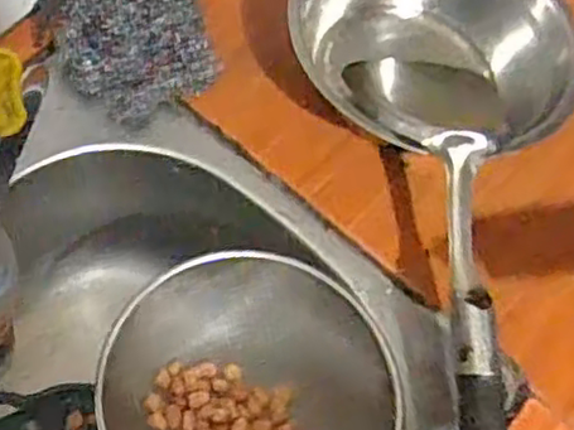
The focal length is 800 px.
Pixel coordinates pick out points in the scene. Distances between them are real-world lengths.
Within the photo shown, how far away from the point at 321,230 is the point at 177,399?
0.142 meters

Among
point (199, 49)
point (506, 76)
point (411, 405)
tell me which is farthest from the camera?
point (506, 76)

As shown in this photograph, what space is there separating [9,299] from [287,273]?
287 mm

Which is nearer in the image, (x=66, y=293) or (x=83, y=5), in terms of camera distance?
(x=83, y=5)

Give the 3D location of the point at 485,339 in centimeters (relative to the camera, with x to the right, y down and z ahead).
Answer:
(10.2, 6.7, 46.4)

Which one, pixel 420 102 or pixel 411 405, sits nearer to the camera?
pixel 411 405

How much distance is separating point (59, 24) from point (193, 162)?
135mm

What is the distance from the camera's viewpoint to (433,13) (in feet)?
1.978

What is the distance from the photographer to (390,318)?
0.521 metres

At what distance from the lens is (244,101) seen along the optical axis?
0.578m

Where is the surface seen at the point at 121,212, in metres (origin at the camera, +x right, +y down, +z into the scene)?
(-0.128, -0.002, 0.608)

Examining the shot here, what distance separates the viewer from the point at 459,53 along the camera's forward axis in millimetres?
604

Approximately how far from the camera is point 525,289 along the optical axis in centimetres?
55.8

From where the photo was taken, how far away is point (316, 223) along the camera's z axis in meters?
0.534

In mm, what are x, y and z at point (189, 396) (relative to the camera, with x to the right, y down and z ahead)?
(-61, 113, 497)

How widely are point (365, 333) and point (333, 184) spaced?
0.331 feet

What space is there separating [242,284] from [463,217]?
136 millimetres

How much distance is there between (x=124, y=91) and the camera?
0.534m

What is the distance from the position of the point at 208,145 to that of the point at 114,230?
0.119 m

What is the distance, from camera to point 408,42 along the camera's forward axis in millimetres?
607

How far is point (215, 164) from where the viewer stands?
0.544 meters

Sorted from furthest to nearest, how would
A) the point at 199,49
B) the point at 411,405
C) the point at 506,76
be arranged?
the point at 506,76, the point at 199,49, the point at 411,405

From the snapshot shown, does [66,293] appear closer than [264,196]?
No
